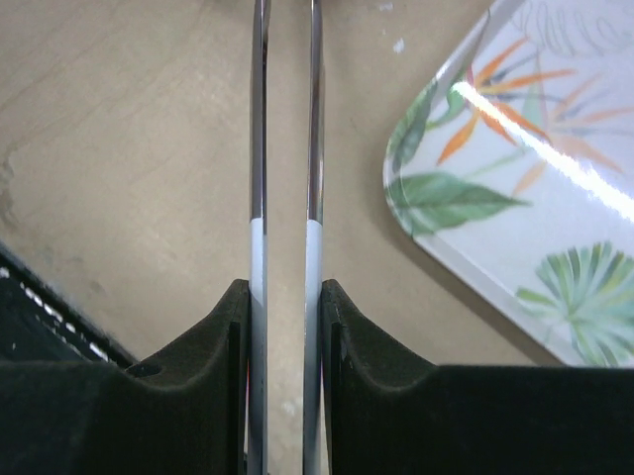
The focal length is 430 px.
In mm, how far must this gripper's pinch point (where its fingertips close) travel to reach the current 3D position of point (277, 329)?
102

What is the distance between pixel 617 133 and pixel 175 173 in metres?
0.23

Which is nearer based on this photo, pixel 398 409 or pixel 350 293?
pixel 398 409

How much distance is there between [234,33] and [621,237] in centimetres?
23.2

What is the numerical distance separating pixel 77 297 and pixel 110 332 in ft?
0.09

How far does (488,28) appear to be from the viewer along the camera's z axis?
0.738 ft

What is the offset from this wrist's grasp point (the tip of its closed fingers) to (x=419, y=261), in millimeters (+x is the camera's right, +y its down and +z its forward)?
(66, -4, 89)

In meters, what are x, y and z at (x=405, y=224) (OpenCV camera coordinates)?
(0.044, -0.007, 0.220)

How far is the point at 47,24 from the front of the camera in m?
0.23

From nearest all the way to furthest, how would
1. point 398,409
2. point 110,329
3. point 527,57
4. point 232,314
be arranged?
1. point 398,409
2. point 232,314
3. point 527,57
4. point 110,329

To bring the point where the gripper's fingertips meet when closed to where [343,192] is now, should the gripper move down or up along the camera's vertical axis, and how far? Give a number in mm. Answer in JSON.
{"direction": "up", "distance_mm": 42}

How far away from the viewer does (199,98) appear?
0.23 metres

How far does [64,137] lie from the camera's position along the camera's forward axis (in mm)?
238

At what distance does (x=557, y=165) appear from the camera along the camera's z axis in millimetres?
228

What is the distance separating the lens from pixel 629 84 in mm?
224

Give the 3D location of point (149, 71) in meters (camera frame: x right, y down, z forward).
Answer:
(-0.094, -0.093, 0.234)

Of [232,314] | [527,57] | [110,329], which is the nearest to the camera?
[232,314]

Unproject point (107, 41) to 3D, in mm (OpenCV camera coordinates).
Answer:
(-118, -111, 233)

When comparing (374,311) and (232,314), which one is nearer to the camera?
(232,314)

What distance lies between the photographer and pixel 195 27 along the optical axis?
232 mm

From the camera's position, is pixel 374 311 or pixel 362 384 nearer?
pixel 362 384

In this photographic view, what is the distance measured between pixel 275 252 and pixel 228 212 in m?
0.04

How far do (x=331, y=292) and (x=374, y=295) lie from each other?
0.12 meters

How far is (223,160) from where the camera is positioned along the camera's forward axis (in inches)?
9.35

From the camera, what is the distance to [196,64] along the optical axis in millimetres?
234

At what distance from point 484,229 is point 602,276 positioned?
0.217 feet

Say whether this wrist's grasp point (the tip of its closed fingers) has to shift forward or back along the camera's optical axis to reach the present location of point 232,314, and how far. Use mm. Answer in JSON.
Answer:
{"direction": "back", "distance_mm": 42}
